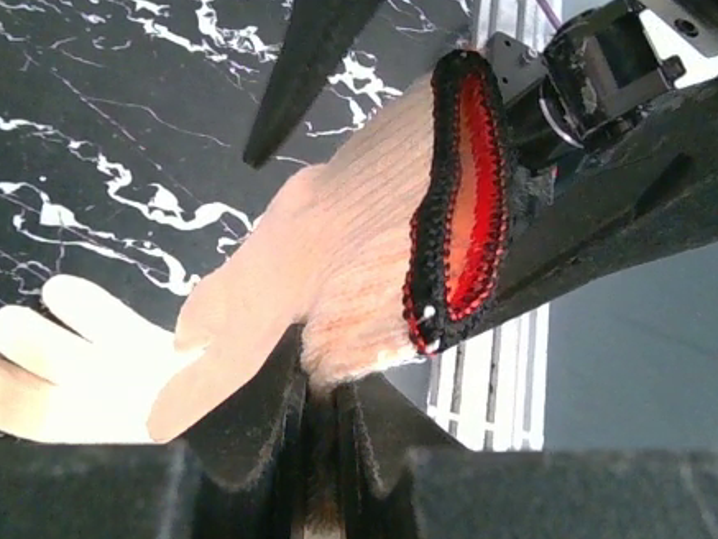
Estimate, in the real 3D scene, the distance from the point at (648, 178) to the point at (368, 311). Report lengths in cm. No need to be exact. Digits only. 6
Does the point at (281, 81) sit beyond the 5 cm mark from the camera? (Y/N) Y
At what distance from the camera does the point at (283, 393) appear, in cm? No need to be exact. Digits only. 10
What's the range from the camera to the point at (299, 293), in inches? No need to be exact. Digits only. 6
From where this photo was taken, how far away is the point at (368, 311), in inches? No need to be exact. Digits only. 4
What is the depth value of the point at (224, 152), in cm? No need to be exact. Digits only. 41
